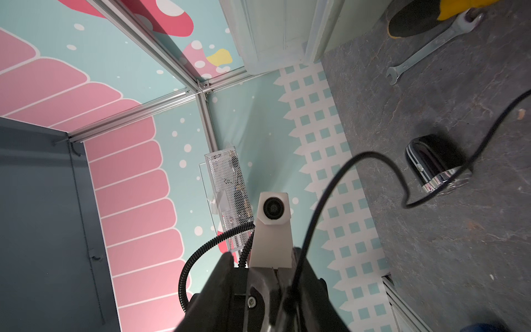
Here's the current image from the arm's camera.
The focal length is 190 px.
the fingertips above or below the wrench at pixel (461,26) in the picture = below
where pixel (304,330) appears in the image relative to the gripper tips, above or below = below
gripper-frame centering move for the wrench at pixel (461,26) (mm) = right: 191, then up: 116
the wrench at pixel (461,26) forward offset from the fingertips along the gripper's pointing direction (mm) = 151
